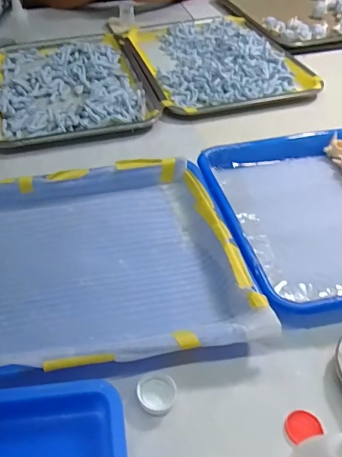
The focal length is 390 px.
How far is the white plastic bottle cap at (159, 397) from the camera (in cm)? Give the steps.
Edges: (156, 373), (156, 416)
Actual span ≈ 3.4 cm
Span in the image = 416 − 373 = 43 px
Depth = focal length × actual span ÷ span in the image = 390 × 3.4 ÷ 43 = 30.8 cm
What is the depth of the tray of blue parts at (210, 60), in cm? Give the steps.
Edges: (123, 36), (323, 85)
Actual span ≈ 37.4 cm
Span in the image = √((323 − 123)² + (85 − 36)²) = 206 px
Depth = focal length × actual span ÷ span in the image = 390 × 37.4 ÷ 206 = 70.8 cm
